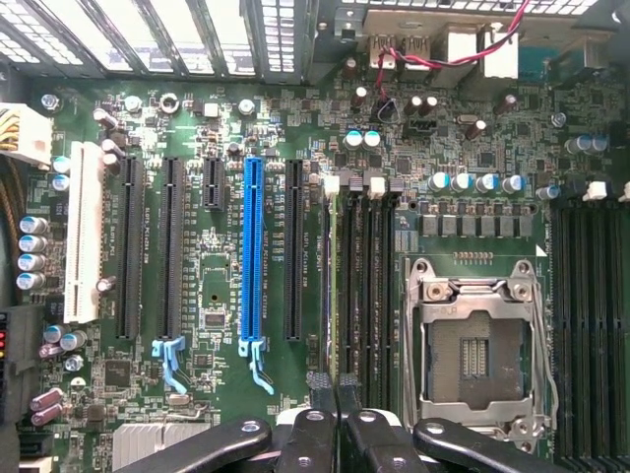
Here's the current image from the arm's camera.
farther item, point (211, 79) vs point (257, 431) ... point (211, 79)
distance point (412, 297) to point (257, 431) ... 0.130 m
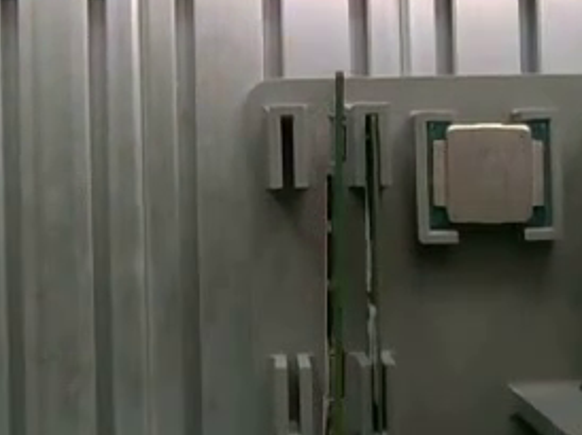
distance point (387, 253) to point (275, 232) ... 0.051 m
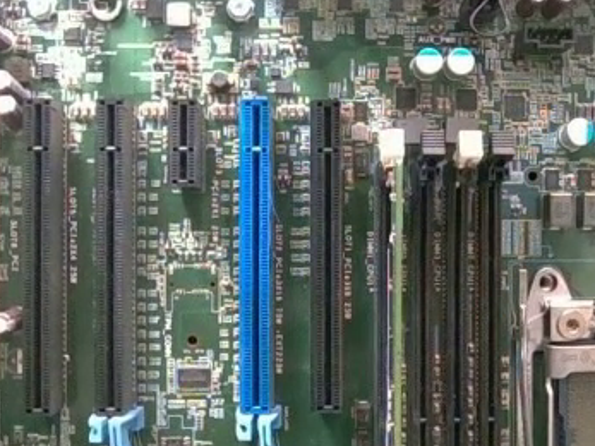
distance point (52, 215) to point (364, 323) ... 0.096 m
